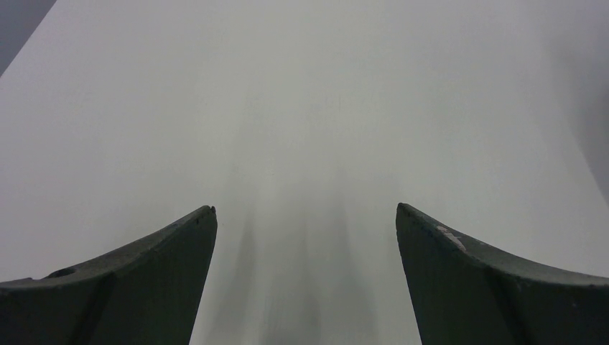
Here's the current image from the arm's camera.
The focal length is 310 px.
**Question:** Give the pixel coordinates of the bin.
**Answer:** No bin in this image

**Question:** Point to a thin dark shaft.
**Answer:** Thin dark shaft not visible

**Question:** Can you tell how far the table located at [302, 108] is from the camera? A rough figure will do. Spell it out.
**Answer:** Twenty-six centimetres

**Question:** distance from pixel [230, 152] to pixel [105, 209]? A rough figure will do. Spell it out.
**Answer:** Nine centimetres

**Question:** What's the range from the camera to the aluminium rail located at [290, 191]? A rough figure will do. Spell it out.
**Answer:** No aluminium rail in view

